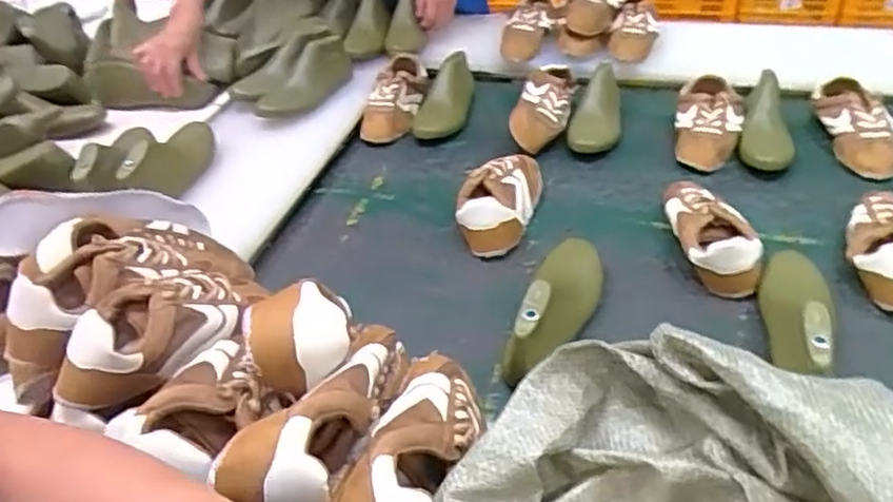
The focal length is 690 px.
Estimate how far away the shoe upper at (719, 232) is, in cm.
91.1
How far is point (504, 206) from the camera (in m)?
0.960
